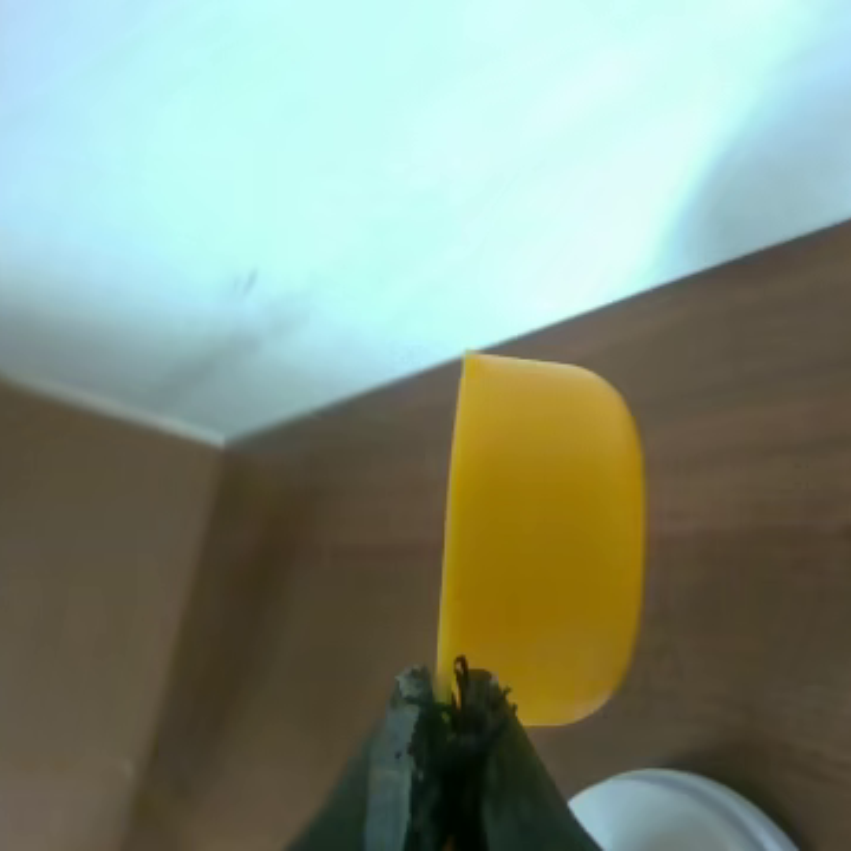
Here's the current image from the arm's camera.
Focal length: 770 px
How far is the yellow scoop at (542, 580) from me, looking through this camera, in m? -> Around 0.113 metres.
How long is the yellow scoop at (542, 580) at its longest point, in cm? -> Around 6.0 centimetres.
